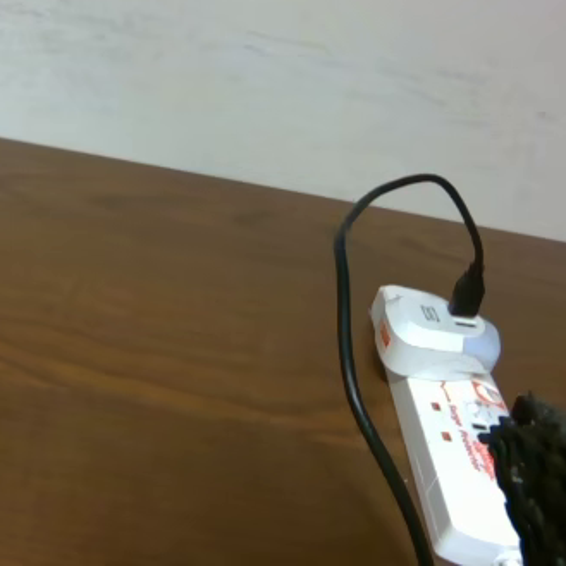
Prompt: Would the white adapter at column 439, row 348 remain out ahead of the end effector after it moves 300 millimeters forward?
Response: no

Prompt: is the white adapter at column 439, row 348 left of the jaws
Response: no

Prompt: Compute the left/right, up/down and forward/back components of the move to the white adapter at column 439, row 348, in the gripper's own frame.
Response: 141 millimeters to the right, 125 millimeters down, 219 millimeters forward

